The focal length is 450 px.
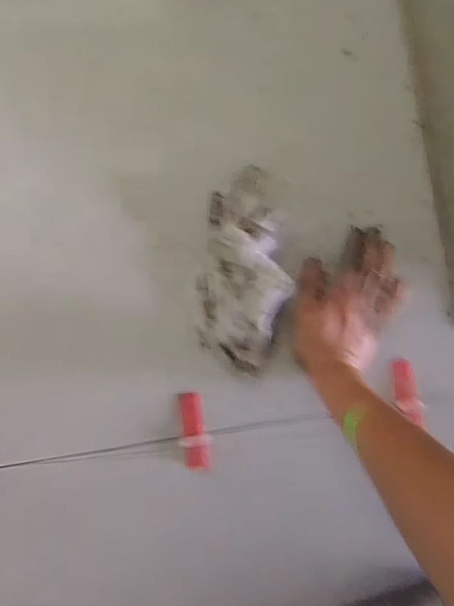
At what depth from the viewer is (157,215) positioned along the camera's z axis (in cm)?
48.9

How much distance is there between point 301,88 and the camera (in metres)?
0.485

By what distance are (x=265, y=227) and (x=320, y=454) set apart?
0.313 metres

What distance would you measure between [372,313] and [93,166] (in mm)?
341

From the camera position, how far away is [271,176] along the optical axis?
48.5cm

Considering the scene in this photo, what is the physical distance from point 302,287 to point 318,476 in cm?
25.8

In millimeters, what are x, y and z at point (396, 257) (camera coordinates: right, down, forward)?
(198, -53, 516)

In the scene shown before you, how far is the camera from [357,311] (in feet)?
1.612

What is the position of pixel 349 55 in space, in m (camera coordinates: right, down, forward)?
(0.137, -0.278, 0.484)

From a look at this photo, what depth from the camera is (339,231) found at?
1.684 ft

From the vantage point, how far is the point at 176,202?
0.488 m

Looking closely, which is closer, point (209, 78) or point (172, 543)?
point (209, 78)

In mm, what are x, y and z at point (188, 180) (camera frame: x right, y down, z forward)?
(-42, -133, 483)

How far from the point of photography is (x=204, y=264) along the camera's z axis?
49.7 centimetres

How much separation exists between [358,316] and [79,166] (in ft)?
1.108

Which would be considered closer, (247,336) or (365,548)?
(247,336)

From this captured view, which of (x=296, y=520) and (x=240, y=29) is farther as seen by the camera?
(x=296, y=520)

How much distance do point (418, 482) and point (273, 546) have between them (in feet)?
0.980

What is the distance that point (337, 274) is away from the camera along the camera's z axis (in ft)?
1.632

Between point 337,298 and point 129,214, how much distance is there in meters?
0.243

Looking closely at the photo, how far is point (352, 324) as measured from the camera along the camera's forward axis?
0.489 m
